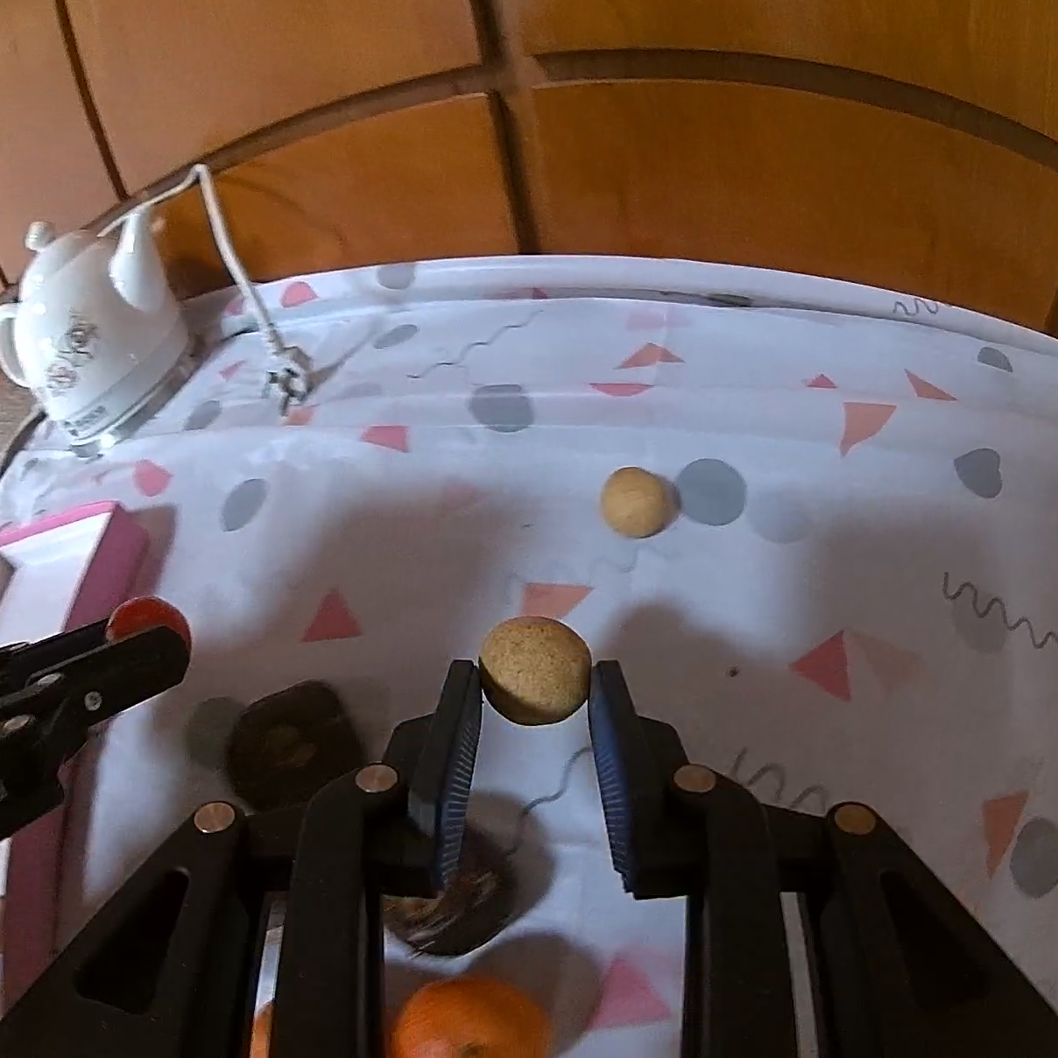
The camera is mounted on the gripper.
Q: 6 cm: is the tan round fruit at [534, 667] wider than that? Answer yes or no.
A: No
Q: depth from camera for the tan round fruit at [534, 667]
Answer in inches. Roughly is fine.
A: Roughly 5 in
